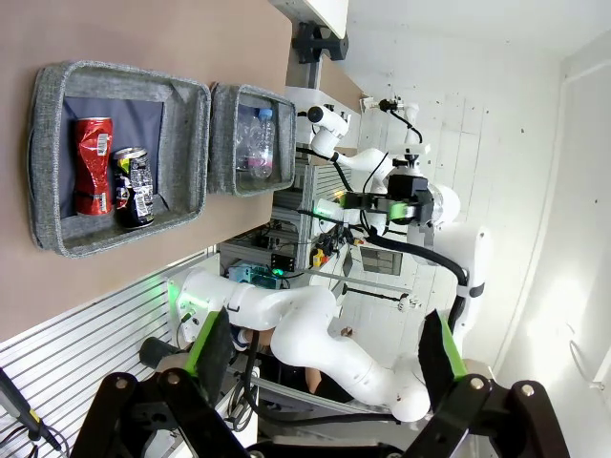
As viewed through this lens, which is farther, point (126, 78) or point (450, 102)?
point (450, 102)

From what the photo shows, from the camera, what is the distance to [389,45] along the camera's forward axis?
3.157m

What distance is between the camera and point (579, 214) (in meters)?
2.265

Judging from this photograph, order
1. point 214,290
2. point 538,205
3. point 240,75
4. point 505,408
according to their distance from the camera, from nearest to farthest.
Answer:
1. point 505,408
2. point 240,75
3. point 214,290
4. point 538,205

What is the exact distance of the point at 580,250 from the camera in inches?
85.06

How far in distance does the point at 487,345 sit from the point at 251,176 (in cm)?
383.1

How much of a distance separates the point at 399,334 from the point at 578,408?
236.6 cm

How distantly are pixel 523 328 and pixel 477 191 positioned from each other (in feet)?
5.092

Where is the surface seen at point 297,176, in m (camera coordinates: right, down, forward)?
(-0.077, -0.336, 2.050)

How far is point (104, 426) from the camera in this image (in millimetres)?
71

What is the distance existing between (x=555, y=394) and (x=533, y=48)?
10.222 feet

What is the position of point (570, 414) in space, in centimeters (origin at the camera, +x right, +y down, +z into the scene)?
(181.8, 126.7, 168.0)

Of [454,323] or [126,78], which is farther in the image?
[454,323]

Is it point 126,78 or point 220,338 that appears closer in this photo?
point 220,338

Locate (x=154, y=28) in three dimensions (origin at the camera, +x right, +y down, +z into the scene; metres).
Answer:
(-0.244, -0.321, 0.437)

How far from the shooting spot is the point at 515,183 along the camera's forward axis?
10.108ft

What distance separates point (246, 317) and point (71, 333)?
425 millimetres

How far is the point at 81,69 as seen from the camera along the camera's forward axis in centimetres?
31.0

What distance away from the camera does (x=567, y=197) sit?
100.06 inches

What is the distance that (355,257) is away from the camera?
3116 millimetres

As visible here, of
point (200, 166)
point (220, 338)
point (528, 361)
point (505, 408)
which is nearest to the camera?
point (505, 408)

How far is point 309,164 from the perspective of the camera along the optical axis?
1.852m

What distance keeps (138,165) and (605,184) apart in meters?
2.795
